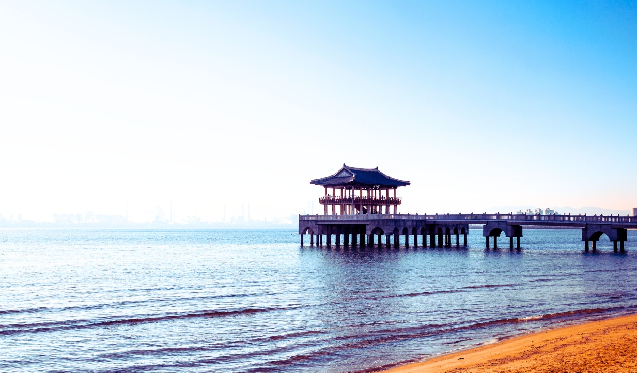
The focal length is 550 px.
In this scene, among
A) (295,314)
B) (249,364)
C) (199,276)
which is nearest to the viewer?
(249,364)

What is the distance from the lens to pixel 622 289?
100ft

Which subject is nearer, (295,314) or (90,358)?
(90,358)

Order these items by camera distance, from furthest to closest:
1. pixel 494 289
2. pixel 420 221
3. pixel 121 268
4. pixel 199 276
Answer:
pixel 420 221 > pixel 121 268 > pixel 199 276 > pixel 494 289

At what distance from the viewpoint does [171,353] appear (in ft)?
54.7

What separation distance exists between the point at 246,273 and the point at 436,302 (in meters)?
20.0

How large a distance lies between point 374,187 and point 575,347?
63.3 m

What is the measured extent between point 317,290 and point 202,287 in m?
7.31

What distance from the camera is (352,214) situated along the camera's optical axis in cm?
7487

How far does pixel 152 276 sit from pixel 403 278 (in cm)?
1823

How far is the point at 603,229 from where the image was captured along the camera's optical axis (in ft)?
199

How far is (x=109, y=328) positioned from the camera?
2046 cm

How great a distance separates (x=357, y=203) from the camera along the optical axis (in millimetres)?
75792

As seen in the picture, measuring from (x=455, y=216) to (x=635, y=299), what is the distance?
147 ft

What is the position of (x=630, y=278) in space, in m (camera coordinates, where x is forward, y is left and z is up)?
(36.15, -20.45, -6.02)

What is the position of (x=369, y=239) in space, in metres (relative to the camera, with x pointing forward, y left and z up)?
(74.68, -6.84, -7.17)

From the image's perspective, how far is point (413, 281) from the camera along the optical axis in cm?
3471

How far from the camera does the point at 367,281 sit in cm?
3516

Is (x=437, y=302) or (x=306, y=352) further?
(x=437, y=302)

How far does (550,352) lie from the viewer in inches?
566

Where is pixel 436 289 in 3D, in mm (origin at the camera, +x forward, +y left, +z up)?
(31189, -6647, -5791)

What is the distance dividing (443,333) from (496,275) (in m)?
21.0

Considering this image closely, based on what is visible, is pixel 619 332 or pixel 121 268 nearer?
pixel 619 332
